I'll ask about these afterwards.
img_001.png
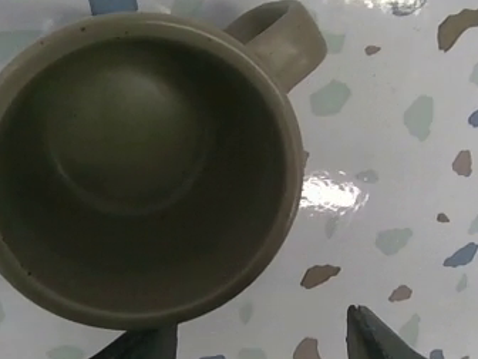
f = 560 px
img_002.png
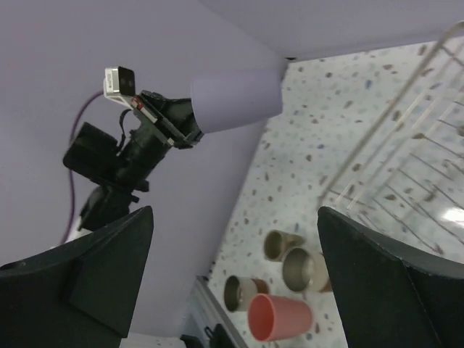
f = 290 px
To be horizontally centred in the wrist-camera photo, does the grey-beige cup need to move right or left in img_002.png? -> Left.
